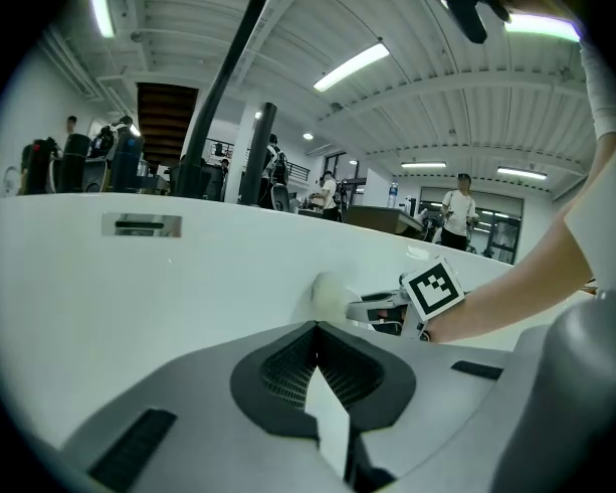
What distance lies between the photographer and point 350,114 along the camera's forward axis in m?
2.21

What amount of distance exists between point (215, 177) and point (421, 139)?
4264mm

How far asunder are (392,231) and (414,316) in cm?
91.8

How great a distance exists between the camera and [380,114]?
215.6 cm

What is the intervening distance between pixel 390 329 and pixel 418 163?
435.2 cm

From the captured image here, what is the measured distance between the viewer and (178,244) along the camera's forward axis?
16.4 centimetres

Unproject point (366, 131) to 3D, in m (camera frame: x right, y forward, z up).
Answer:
(1.292, 2.846, 2.643)

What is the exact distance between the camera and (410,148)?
9.663ft

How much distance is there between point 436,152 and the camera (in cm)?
251.0

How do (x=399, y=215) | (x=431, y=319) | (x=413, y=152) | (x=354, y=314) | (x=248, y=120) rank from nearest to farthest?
(x=431, y=319) < (x=354, y=314) < (x=399, y=215) < (x=248, y=120) < (x=413, y=152)

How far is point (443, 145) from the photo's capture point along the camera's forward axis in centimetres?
229.1

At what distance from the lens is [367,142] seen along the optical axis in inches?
129.83

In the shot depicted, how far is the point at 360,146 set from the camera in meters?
3.58

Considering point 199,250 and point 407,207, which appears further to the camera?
point 407,207

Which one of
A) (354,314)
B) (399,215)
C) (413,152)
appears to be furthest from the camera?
(413,152)

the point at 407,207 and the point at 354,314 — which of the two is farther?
the point at 407,207

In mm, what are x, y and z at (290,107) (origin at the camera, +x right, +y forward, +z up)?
(-376, 2383, 2735)

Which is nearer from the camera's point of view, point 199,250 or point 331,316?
point 199,250

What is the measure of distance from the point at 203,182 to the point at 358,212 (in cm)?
183.4

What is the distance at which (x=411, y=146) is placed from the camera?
2.85 meters

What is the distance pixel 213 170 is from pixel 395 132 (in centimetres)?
370.8

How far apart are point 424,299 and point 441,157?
4.52m

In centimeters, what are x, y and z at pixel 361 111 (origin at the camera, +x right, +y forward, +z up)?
(88.8, 204.0, 236.6)
